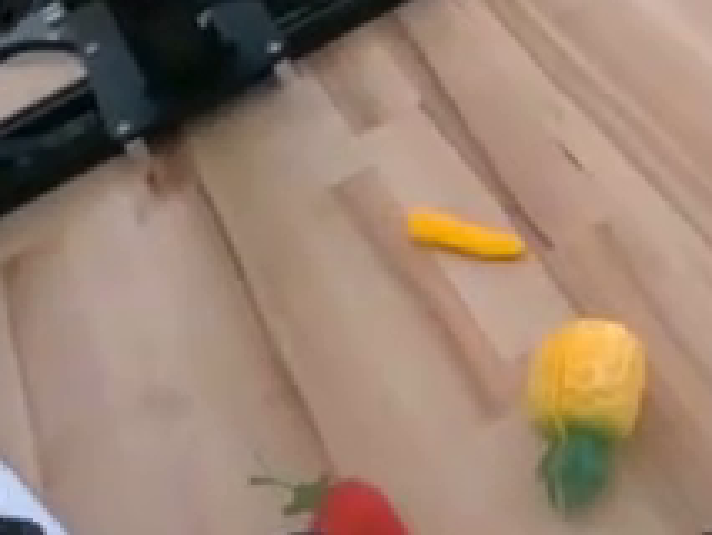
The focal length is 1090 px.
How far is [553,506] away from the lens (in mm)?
450

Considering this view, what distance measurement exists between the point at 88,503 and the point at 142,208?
21.0 centimetres

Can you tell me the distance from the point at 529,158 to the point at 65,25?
41.8cm

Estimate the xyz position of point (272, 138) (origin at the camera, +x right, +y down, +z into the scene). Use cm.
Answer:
(-5.0, -7.8, 68.9)

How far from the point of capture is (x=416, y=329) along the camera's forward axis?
543mm

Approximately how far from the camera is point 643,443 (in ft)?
1.495

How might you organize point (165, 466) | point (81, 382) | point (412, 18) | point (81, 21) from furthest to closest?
point (81, 21)
point (412, 18)
point (81, 382)
point (165, 466)

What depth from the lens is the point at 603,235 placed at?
54.4 cm

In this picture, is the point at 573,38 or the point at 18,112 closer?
the point at 573,38

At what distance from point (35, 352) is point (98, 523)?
0.452ft

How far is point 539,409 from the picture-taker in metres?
0.447

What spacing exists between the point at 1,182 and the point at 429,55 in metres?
0.287

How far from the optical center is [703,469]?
17.23 inches

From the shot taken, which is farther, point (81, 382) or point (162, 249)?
point (162, 249)

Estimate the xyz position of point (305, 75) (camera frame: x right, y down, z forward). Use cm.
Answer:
(-3.1, -12.2, 72.1)

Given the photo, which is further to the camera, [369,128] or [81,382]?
[369,128]

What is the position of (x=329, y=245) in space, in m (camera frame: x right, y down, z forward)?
(-0.014, -0.011, 0.605)

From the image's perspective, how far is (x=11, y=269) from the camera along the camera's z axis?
0.689 metres

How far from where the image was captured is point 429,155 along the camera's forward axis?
62.8cm

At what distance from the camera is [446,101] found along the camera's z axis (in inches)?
25.76

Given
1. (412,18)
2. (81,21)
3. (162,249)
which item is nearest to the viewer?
(162,249)

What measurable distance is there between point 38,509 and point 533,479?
249mm

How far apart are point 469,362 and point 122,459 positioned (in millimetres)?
183
